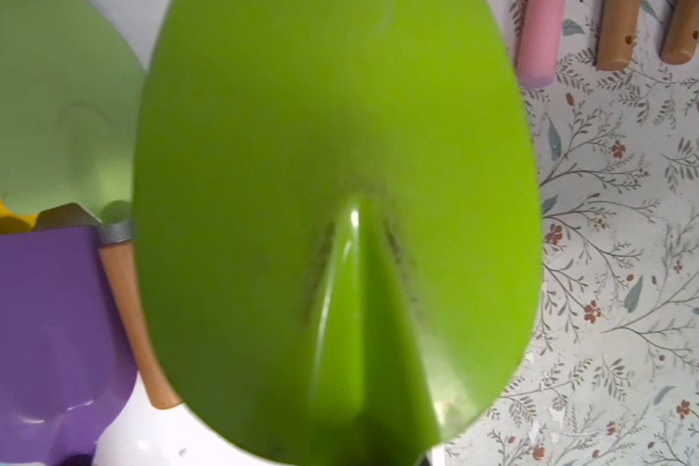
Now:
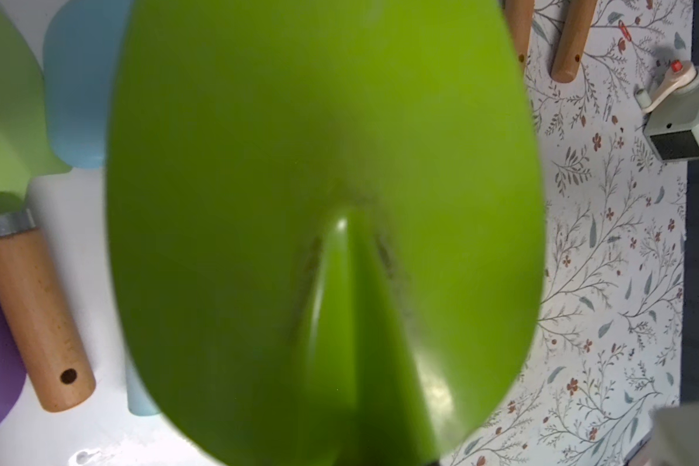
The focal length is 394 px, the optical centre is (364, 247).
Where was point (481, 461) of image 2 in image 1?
out of view
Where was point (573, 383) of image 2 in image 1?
[684, 406]
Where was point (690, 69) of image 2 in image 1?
out of view
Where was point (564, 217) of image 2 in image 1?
[675, 217]
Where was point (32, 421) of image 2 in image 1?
[143, 417]
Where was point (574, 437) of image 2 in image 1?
out of view
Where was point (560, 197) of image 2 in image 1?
[671, 194]
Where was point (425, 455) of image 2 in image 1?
on the gripper
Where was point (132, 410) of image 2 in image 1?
hidden
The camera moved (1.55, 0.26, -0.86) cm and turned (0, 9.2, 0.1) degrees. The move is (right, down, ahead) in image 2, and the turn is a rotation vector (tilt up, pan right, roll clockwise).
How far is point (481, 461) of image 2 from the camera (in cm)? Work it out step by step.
Same point in image 1: out of view, so can't triangulate
Estimated depth ≈ 36.7 cm
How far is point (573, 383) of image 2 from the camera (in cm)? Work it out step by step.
Same point in image 1: (684, 406)
Lens distortion: small, but non-square pixels can throw off triangulation
Estimated depth ≈ 43.1 cm
